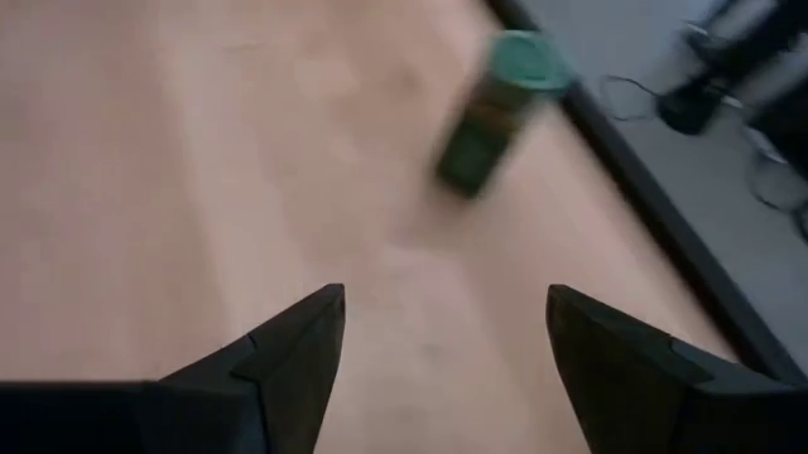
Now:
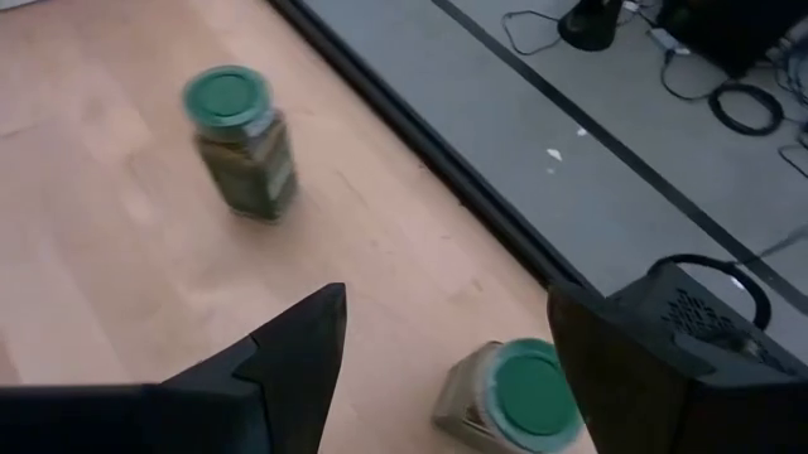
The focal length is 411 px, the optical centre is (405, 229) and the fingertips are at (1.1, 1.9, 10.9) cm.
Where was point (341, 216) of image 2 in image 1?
[538, 214]
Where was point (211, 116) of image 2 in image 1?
[521, 76]
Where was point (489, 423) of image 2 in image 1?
out of view
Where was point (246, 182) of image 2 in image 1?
[484, 154]
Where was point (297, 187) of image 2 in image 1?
[500, 175]
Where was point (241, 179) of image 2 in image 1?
[483, 150]
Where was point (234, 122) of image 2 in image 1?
[534, 87]
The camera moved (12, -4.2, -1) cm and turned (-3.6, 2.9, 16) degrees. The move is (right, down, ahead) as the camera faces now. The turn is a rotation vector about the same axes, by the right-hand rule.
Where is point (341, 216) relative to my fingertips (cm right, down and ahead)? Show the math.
Same point in image 1: (538, 214)
Lens distortion: small
Without the rotation = (538, 214) rotated by (3.6, -2.9, -16) degrees = (504, 156)
Shift in x = 504 − 341 = 163 px
Pixels from centre = 504 − 405 = 99 px
Depth = (focal length × move right − pixels from centre × move ahead) ÷ shift = (411 × 12 − 99 × (-1)) ÷ 163 = (4932 − (-99)) ÷ 163 = 5031 ÷ 163 = 30.9 cm
Right of the camera = (x − centre x) × depth ÷ focal length = (341 − 405) × 30.9 ÷ 411 = -4.8 cm
Down from the camera = (y − centre y) × depth ÷ focal length = (216 − 229) × 30.9 ÷ 411 = -1.0 cm
Offset = (right, down, depth) − fingertips = (-4.8, -1.0, 30.9) − (1.1, 1.9, 10.9) = (-5.9, -2.9, 20.0) cm
Between the fingers? no
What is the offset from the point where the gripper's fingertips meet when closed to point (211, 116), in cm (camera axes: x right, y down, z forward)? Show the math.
Same point in image 1: (521, 76)
Lens distortion: small
Without the rotation = (521, 76) rotated by (3.6, -2.9, -16) degrees = (451, 24)
Shift in x = 451 − 211 = 240 px
Pixels from centre = 451 − 405 = 46 px
Depth = (focal length × move right − pixels from centre × move ahead) ÷ shift = (411 × 12 − 46 × (-1)) ÷ 240 = (4932 − (-46)) ÷ 240 = 4978 ÷ 240 = 20.7 cm
Right of the camera = (x − centre x) × depth ÷ focal length = (211 − 405) × 20.7 ÷ 411 = -9.8 cm
Down from the camera = (y − centre y) × depth ÷ focal length = (116 − 229) × 20.7 ÷ 411 = -5.7 cm
Offset = (right, down, depth) − fingertips = (-9.8, -5.7, 20.7) − (1.1, 1.9, 10.9) = (-10.9, -7.6, 9.8) cm
Between the fingers? no
